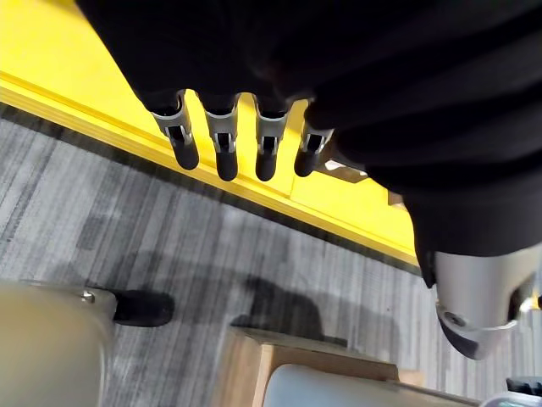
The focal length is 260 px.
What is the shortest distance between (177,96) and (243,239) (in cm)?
54.5

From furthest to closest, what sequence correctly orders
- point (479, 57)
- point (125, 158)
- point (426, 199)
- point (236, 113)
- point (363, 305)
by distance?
point (363, 305) > point (125, 158) > point (236, 113) > point (426, 199) > point (479, 57)

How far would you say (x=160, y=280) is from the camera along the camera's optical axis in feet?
1.81

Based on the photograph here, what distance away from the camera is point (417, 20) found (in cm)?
3.8

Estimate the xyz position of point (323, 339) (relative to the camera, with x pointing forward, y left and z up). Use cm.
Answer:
(68.3, -12.5, -33.6)

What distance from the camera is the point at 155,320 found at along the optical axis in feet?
1.75

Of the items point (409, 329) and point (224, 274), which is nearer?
point (224, 274)

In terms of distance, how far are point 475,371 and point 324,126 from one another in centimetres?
125.1

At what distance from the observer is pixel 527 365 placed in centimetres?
106.9

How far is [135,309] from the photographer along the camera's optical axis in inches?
20.58

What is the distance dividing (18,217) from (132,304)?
26.5 centimetres

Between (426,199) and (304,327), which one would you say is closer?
(426,199)

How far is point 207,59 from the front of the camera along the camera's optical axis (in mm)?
66

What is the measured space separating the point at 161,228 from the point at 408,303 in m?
0.79

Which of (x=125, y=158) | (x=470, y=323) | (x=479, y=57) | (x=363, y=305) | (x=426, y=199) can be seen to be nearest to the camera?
(x=479, y=57)

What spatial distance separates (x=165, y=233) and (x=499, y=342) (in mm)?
577

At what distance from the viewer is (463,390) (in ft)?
2.87

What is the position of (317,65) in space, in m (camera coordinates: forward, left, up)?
(0.052, -0.008, 0.030)

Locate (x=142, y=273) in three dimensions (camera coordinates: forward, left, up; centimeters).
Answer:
(54.1, 28.2, -12.7)

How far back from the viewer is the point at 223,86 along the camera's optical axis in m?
0.08

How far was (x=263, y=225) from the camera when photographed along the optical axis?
66.9 cm

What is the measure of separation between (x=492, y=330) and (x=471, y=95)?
0.303 ft
